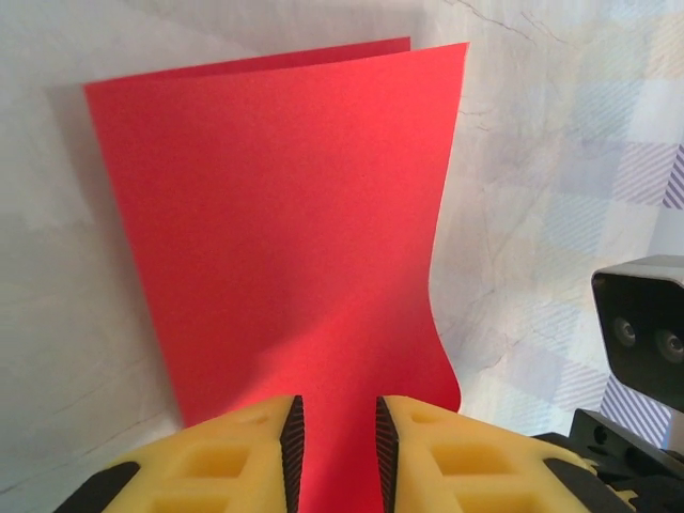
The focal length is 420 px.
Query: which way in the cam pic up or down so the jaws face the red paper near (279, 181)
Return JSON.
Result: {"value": "up"}
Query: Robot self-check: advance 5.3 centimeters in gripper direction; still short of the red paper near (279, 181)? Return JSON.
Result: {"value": false}
